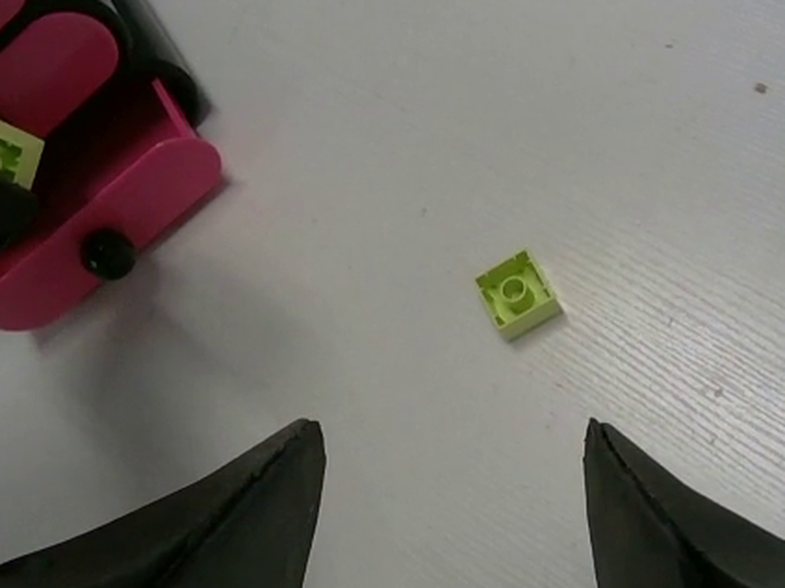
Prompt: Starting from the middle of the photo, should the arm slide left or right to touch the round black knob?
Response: left

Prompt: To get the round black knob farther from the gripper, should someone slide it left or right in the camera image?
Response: left

